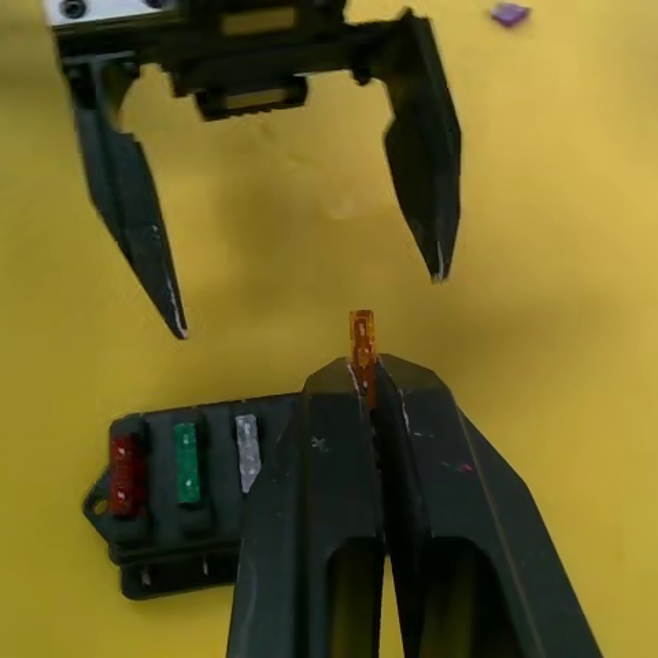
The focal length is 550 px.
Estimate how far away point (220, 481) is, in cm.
14.5
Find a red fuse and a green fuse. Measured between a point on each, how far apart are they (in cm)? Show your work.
Red fuse: pixel (128, 466), depth ≈ 14.1 cm
Green fuse: pixel (185, 431), depth ≈ 14.6 cm
Gap across the image ≈ 1.6 cm
Depth gap = 14.6 - 14.1 = 0.5 cm
Straight-line distance = √(gap across the image² + depth gap²) = √(1.6² + 0.5²) = 1.7 cm
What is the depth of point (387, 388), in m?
0.082
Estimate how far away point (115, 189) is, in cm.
13.5
